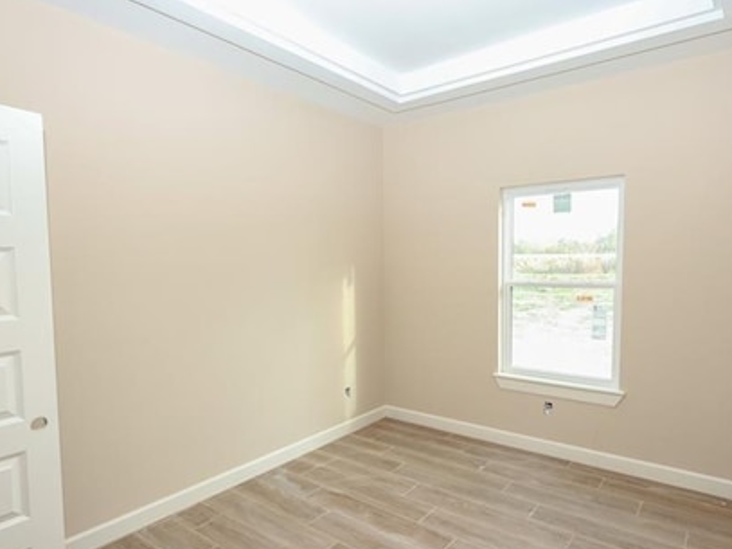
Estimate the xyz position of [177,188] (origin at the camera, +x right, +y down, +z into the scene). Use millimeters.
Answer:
(-1136, -515, 2948)

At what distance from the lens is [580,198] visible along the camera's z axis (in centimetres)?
353

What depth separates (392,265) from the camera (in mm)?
4509

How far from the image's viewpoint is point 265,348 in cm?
346

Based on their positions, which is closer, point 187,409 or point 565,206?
point 187,409

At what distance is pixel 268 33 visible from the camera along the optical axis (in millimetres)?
2854

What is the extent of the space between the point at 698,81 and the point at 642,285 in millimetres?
1318

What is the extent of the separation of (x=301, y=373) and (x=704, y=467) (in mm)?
2865

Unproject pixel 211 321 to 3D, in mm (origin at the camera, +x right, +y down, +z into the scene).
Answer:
(-998, 311, 3118)

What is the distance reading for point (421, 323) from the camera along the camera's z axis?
4.34 meters

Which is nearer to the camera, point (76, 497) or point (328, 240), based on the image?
point (76, 497)

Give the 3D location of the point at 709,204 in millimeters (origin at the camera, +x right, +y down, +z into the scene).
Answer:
(2172, -438, 2924)

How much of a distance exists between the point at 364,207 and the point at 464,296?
1210 millimetres

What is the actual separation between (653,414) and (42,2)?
4256mm

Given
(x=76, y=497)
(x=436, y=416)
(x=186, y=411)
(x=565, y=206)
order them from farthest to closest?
(x=436, y=416)
(x=565, y=206)
(x=186, y=411)
(x=76, y=497)

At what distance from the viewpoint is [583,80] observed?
336 centimetres

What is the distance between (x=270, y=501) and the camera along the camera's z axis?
3.00 metres

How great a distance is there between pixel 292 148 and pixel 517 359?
246cm

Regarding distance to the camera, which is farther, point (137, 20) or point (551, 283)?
point (551, 283)

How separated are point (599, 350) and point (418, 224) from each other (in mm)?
1850

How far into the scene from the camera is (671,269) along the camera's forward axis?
3.06m

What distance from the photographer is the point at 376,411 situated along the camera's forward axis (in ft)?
14.8

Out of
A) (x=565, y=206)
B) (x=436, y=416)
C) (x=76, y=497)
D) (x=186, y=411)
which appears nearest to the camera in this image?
(x=76, y=497)
